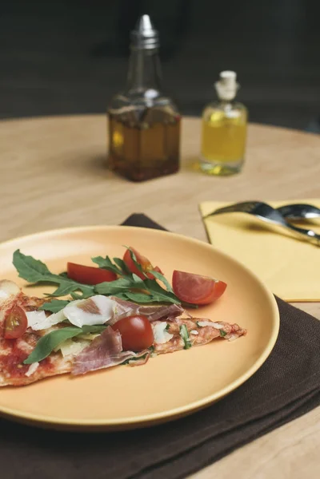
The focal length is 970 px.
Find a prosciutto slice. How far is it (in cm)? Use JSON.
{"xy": [104, 354], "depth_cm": 65.2}
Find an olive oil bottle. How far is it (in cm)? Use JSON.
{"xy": [224, 130], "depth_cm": 99.0}
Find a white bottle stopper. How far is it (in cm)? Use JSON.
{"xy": [226, 85], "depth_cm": 95.8}
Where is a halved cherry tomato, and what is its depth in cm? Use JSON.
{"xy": [197, 287], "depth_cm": 72.3}
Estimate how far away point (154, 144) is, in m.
0.971
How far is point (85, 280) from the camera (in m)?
0.756
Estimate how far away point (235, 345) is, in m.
0.690
